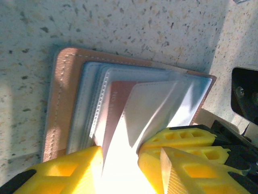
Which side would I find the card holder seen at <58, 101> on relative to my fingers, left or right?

Left.

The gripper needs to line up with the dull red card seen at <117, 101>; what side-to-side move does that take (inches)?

Left by 0.3 inches.

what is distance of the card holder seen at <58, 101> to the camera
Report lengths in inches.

About 2.9 inches.

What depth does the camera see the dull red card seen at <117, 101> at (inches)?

About 3.5 inches.

